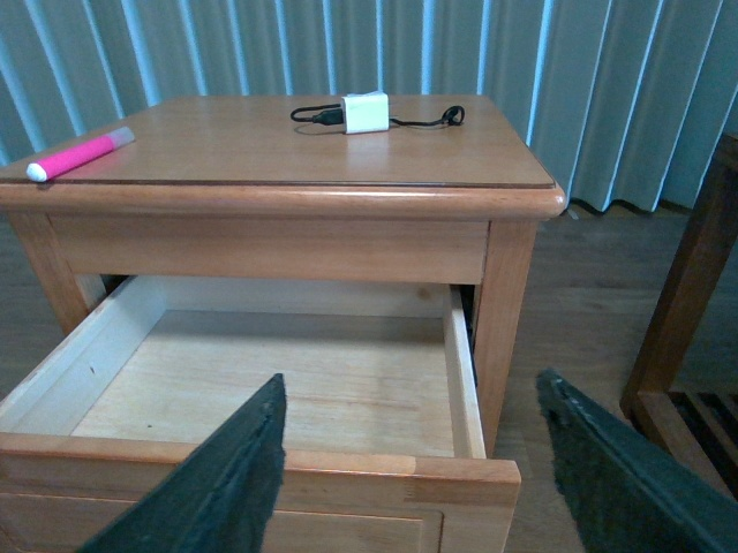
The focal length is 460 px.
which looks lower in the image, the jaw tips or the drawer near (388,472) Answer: The drawer near (388,472).
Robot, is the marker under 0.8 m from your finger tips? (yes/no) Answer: Yes.
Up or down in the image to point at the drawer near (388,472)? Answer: Down.
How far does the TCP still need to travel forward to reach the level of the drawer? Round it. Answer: Approx. 0.09 m.
